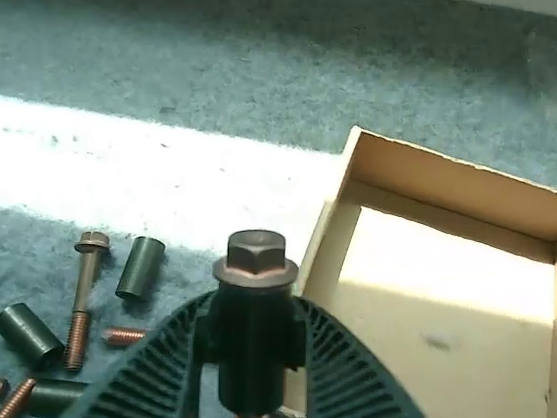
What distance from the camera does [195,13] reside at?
1.217ft

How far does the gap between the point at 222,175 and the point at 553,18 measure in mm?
327

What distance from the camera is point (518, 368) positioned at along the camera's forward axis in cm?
24.5

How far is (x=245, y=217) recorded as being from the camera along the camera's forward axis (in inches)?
11.06

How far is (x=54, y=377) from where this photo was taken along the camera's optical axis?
0.230 metres

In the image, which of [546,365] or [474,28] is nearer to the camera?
[546,365]

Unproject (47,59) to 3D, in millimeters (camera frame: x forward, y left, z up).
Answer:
(336, 170, 110)

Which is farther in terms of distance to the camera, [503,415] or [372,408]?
[503,415]

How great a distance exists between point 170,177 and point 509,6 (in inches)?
13.01

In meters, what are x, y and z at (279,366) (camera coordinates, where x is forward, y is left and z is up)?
(0.107, 0.000, -0.038)

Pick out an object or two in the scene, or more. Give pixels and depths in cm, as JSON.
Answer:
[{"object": "loose bolt", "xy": [83, 290], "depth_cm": 24.4}, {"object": "sleeve", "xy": [252, 363], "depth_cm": 10.5}, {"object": "open cardboard box", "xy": [447, 310], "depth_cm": 25.8}]

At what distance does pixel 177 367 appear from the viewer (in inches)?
3.61

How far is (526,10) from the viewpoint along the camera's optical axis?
1.306 feet

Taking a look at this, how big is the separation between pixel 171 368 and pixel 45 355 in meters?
0.168

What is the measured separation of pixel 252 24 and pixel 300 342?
31.9cm

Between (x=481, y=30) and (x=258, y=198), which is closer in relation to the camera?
(x=258, y=198)

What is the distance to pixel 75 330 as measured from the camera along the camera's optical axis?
23.5 centimetres

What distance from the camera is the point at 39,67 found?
33.2 centimetres
